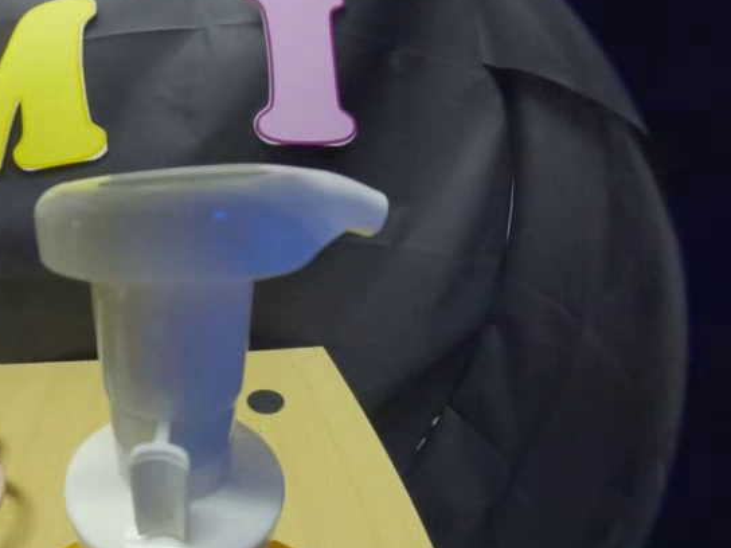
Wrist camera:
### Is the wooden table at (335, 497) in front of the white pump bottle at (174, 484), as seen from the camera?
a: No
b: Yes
a

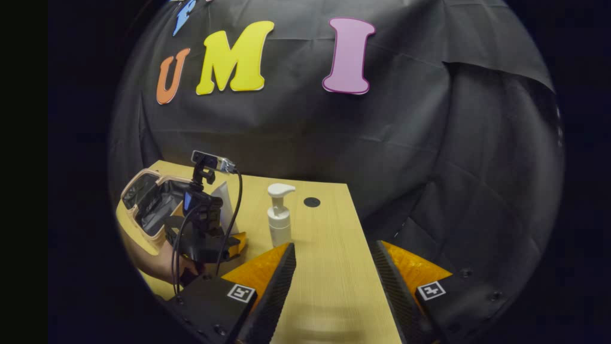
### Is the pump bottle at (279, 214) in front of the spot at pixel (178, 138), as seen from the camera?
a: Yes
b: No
a

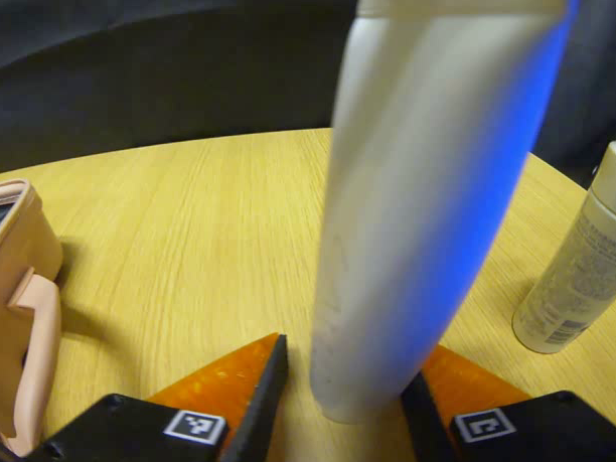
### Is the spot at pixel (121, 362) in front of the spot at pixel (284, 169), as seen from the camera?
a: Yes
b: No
a

